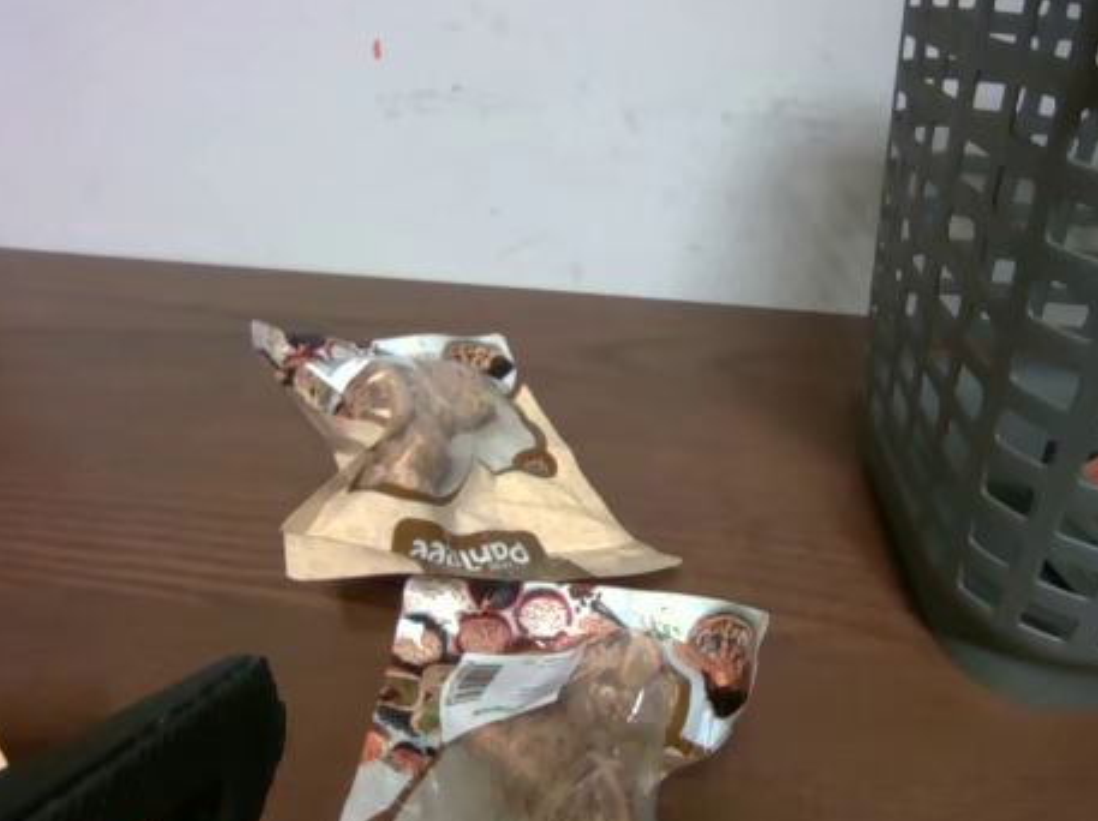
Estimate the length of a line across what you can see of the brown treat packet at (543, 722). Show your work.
Actual span ≈ 12.1 cm
Edges: (373, 716), (729, 730)
Span in the image = √((729 - 373)² + (730 - 716)²) = 356 px
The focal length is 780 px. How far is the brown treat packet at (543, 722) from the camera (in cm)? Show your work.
Distance from the camera = focal length × actual span / span in the image = 780 × 12.1 / 356 = 26.5 cm
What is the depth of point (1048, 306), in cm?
23.6
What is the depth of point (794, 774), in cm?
27.3
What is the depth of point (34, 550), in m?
0.337
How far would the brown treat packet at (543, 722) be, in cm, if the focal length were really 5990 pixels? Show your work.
Distance from the camera = focal length × actual span / span in the image = 5990 × 12.1 / 356 = 203.6 cm
